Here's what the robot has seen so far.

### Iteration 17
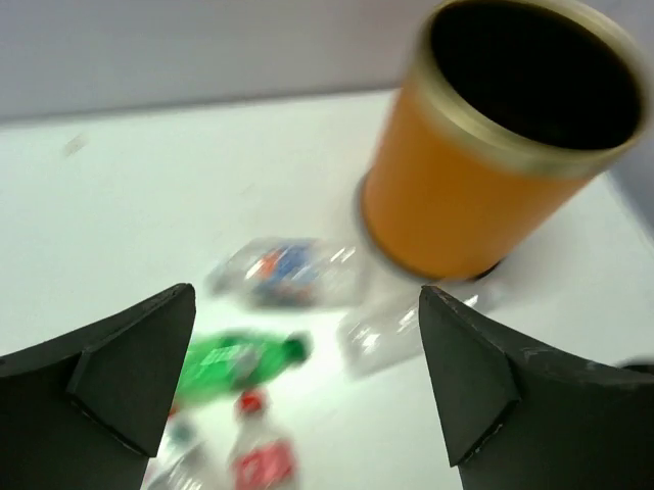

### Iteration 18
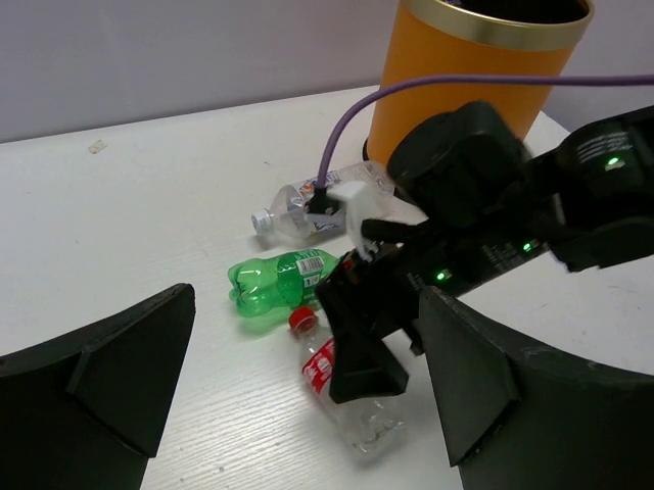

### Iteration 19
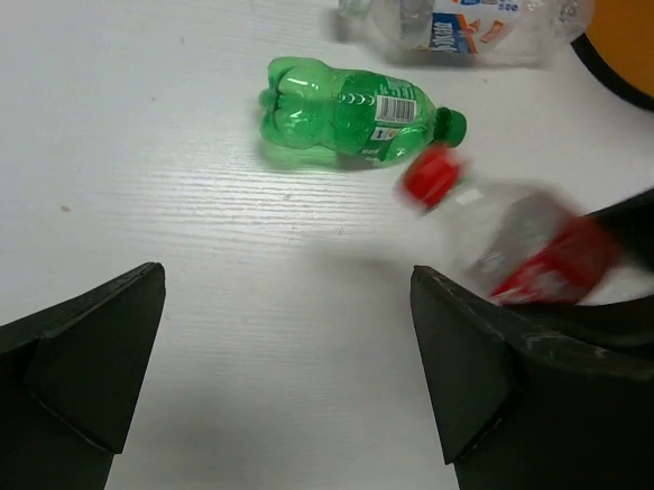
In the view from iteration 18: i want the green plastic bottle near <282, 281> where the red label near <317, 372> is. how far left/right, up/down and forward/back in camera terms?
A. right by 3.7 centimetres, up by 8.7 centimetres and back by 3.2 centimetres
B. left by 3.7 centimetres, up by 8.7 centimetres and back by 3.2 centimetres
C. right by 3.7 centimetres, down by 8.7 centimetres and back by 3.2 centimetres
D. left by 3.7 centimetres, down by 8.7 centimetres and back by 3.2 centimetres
C
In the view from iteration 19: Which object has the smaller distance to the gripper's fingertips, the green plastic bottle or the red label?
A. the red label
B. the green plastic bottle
A
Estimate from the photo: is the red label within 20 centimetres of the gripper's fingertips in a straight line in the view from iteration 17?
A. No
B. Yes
A
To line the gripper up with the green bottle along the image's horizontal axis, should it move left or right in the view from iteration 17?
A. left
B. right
A
